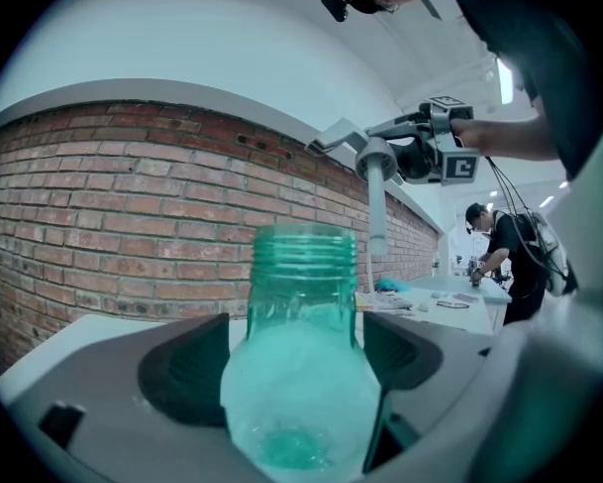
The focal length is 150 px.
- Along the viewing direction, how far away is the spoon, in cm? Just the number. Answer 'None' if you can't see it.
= None
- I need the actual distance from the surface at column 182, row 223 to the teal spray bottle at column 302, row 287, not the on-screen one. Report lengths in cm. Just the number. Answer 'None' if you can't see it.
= 44.8
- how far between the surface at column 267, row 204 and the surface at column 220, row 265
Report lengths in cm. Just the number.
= 25.6
